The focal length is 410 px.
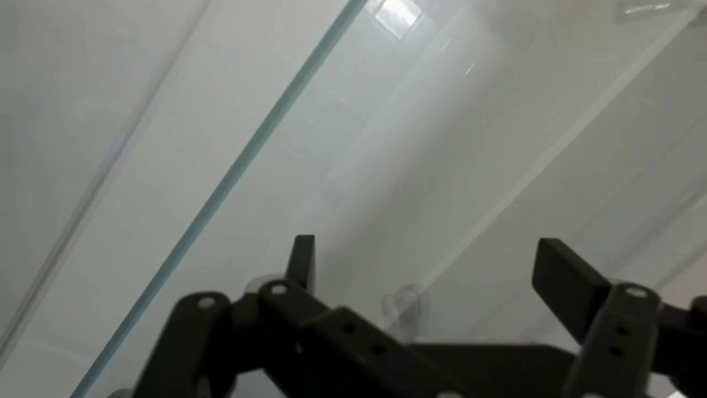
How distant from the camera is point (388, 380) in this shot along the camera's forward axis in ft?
0.25

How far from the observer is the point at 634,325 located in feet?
0.31

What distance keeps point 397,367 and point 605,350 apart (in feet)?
0.15

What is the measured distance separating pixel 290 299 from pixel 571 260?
3.90 inches

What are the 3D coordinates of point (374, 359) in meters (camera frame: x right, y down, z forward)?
(0.004, 0.032, 0.082)

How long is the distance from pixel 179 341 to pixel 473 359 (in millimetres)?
67

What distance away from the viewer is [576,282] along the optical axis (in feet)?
0.44

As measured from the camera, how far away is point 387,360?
8.1cm

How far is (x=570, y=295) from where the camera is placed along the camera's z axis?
5.42 inches

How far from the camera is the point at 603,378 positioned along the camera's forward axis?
74 mm

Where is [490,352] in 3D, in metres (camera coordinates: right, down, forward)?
(0.032, 0.035, 0.094)

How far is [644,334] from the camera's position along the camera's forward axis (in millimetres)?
91

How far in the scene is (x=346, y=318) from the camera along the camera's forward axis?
9.7 centimetres

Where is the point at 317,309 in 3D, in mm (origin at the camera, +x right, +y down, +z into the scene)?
(-9, 28, 104)

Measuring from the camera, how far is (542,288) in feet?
0.51
